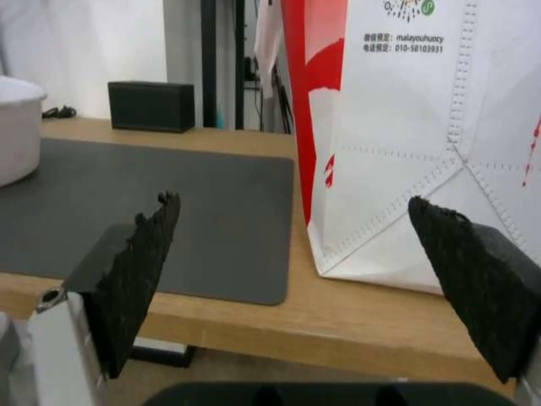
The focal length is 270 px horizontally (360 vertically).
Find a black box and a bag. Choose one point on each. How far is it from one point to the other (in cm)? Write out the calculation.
Black box: pixel (153, 106), depth ≈ 74.2 cm
Bag: pixel (417, 92), depth ≈ 21.6 cm
Difference in the image plane ≈ 46.1 cm
Depth difference = 74.2 - 21.6 = 52.6 cm
Total distance = sqrt(difference in the image plane^2 + depth difference^2) = sqrt(46.1^2 + 52.6^2) = 69.9 cm
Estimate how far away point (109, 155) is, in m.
0.580
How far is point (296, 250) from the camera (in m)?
0.334
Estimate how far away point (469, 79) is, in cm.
20.5
